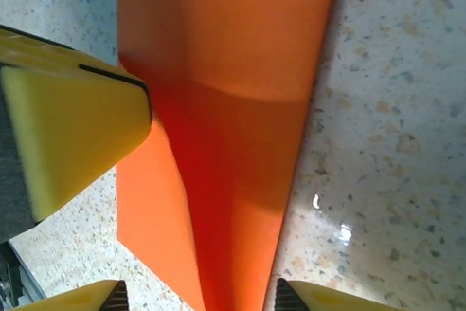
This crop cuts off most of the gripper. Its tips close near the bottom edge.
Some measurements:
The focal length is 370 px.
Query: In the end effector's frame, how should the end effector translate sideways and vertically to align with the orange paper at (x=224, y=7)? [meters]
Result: 0.006 to the right and 0.065 up
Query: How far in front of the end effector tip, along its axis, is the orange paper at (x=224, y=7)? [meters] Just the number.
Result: 0.048
